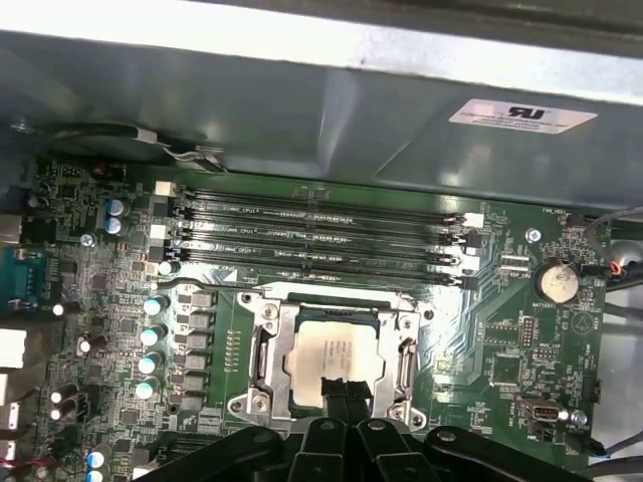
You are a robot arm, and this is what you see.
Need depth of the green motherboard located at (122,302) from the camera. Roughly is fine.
20 centimeters
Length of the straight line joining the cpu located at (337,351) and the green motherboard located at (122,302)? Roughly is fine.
11 centimeters
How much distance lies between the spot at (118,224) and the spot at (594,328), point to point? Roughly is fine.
26 centimeters
